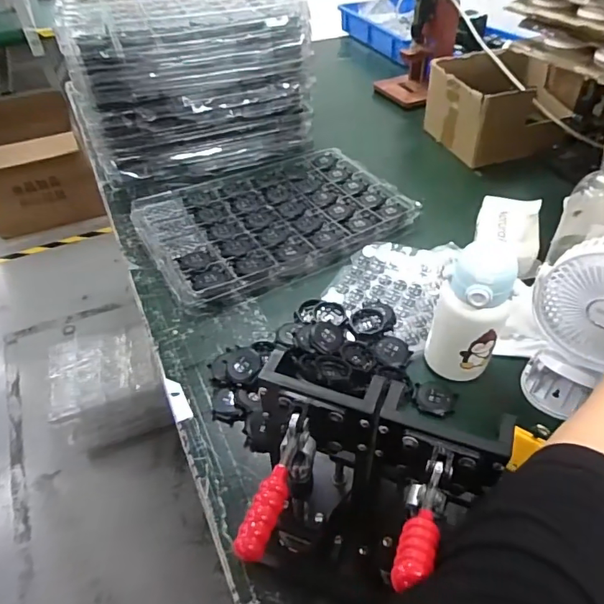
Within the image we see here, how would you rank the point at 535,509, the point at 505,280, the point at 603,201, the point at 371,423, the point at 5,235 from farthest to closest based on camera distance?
the point at 5,235
the point at 603,201
the point at 505,280
the point at 371,423
the point at 535,509

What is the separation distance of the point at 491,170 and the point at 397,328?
488 mm

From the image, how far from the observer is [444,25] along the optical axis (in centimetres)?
119.5

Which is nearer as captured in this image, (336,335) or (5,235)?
(336,335)

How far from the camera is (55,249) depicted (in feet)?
7.625

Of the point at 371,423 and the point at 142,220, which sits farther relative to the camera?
the point at 142,220

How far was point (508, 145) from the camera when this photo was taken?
980 millimetres

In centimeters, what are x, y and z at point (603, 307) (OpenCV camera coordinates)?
(33.4, 0.7, 51.5)

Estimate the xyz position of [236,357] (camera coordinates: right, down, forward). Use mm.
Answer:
(-85, 74, 626)

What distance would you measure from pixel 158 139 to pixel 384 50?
0.882 meters

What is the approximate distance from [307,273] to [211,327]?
18.0 centimetres

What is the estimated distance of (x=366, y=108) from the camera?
1.644 metres

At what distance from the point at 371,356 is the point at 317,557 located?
0.269 m

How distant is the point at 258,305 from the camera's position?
0.735m

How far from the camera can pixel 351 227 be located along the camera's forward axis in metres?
0.832

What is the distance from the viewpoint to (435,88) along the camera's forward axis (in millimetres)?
1058

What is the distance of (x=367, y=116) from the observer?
164.6 cm

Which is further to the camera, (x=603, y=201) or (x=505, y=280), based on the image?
(x=603, y=201)

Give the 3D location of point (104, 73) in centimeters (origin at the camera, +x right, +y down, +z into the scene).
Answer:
(-34.9, -40.3, 89.6)

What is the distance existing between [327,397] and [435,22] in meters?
1.168

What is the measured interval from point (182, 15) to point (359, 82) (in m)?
0.864

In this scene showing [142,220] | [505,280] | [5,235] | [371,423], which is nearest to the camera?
[371,423]

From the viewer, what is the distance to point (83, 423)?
1368 millimetres
